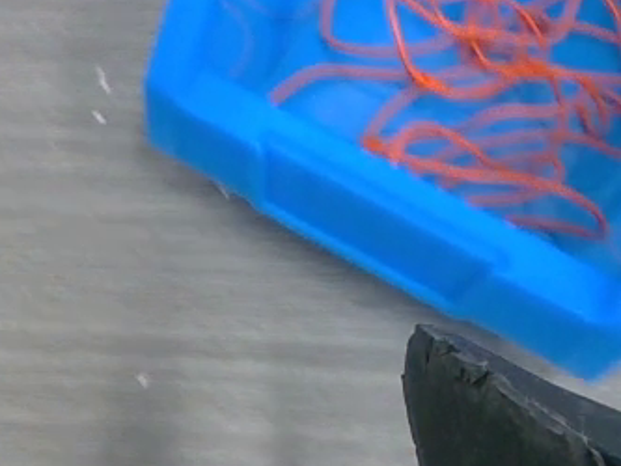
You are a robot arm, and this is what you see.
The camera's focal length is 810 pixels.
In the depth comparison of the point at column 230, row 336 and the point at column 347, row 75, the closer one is the point at column 230, row 336.
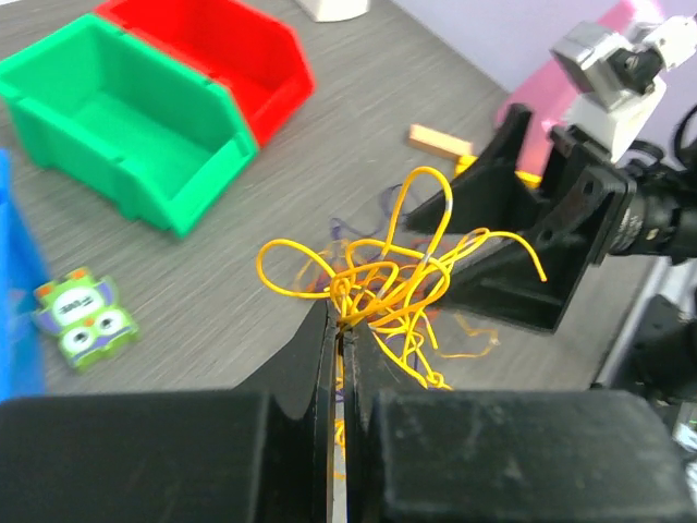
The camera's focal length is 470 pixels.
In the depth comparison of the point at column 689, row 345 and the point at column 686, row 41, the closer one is the point at column 686, row 41.
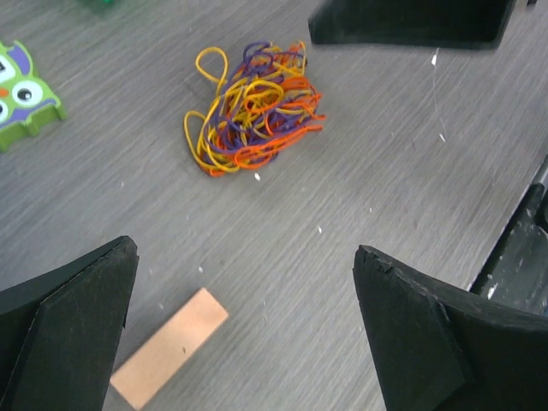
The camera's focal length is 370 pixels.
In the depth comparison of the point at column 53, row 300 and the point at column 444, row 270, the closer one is the point at column 53, row 300.
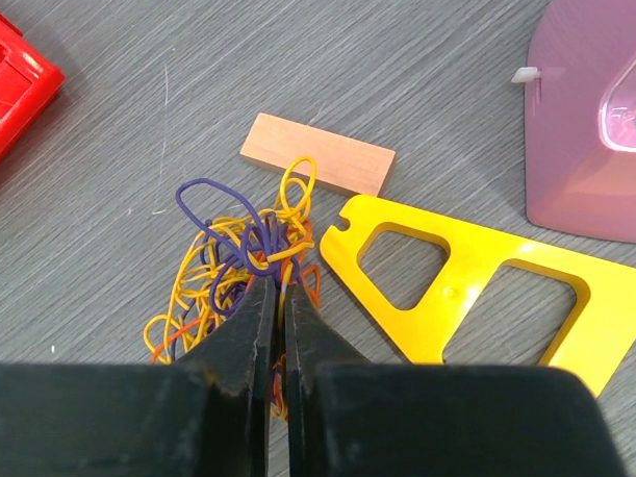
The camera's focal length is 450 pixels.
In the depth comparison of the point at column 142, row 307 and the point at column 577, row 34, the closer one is the point at column 577, row 34.
